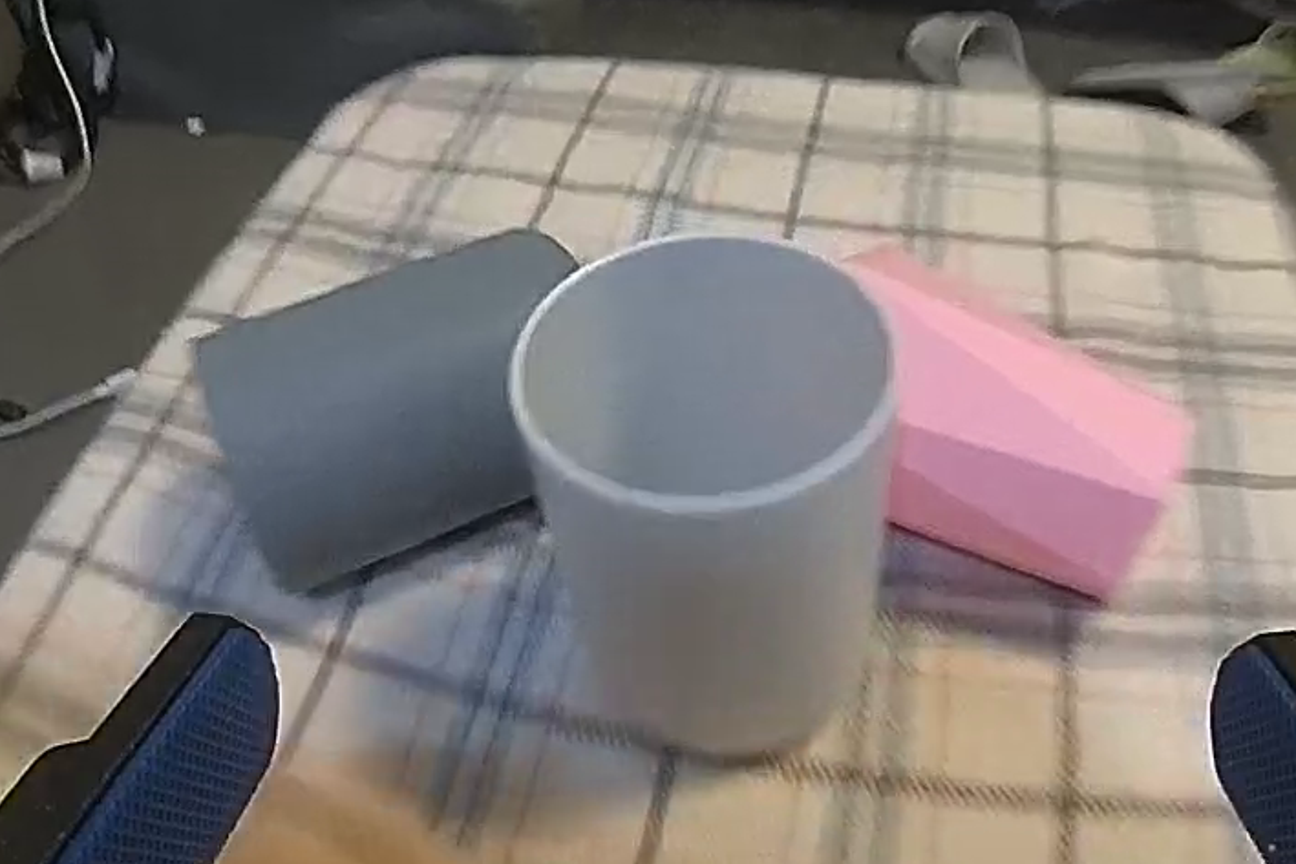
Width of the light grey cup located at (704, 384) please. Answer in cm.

About 6.1cm

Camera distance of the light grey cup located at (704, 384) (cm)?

About 24.0cm

